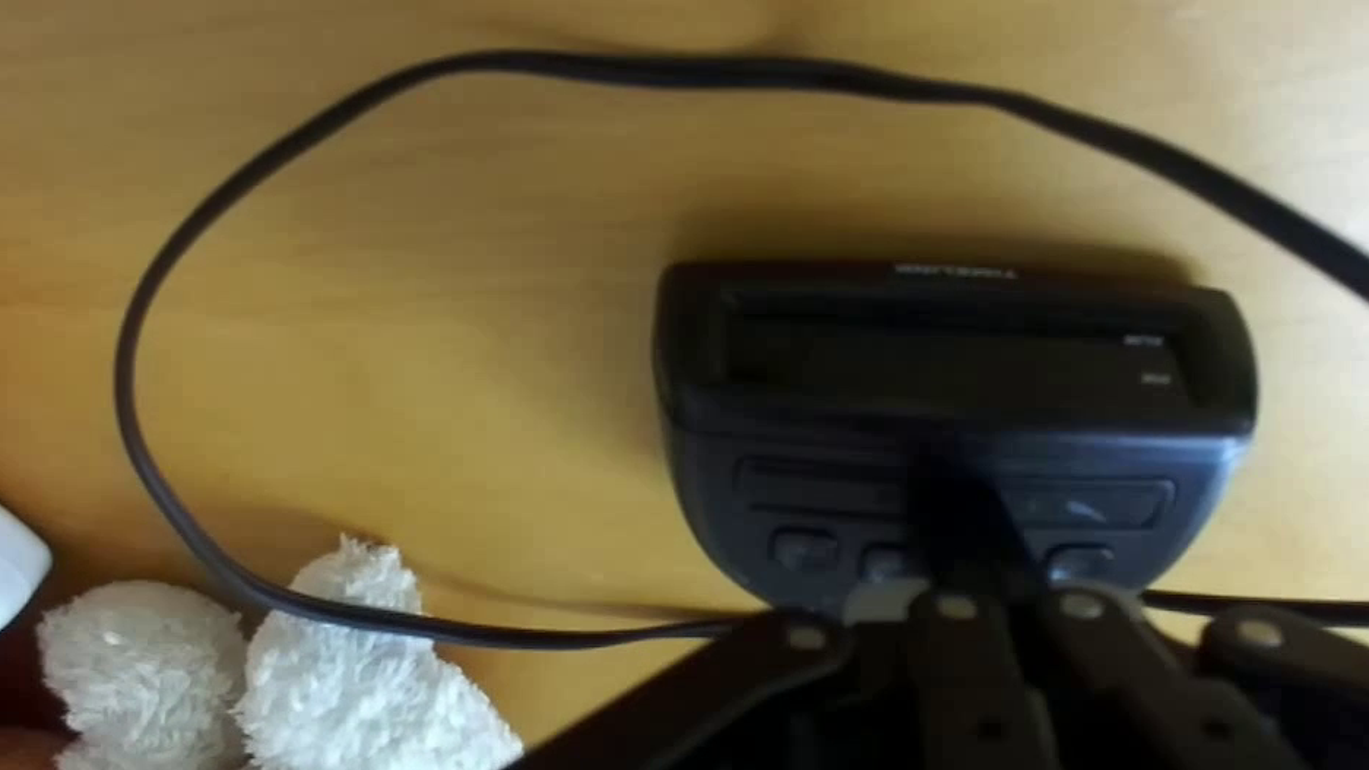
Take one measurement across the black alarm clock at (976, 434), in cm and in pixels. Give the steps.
Actual size ≈ 9.2 cm
Edges: (664, 434), (1252, 434)
Apparent size = 1252 − 664 = 588 px
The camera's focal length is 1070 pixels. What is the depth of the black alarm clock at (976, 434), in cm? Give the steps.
Depth = focal length × actual size ÷ apparent size = 1070 × 9.2 ÷ 588 = 16.7 cm
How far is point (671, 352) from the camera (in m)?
0.17
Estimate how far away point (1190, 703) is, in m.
0.10
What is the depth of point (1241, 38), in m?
0.17
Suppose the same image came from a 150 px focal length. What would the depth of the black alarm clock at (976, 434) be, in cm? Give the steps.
Depth = focal length × actual size ÷ apparent size = 150 × 9.2 ÷ 588 = 2.3 cm
